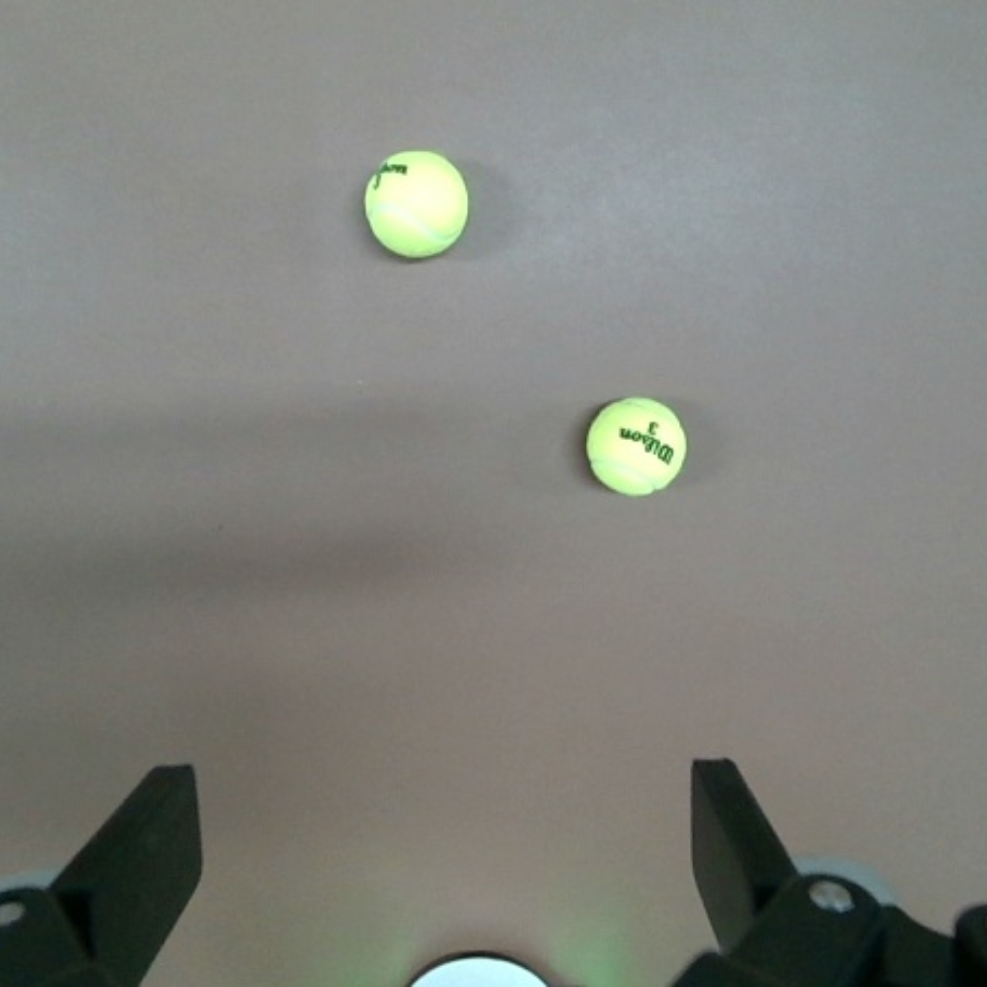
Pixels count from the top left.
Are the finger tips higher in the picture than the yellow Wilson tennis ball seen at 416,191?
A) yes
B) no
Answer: B
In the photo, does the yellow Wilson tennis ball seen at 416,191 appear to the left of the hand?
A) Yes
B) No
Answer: A
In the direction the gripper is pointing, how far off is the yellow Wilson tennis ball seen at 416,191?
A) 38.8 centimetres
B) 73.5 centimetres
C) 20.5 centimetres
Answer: A
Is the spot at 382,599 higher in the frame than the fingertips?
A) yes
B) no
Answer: A
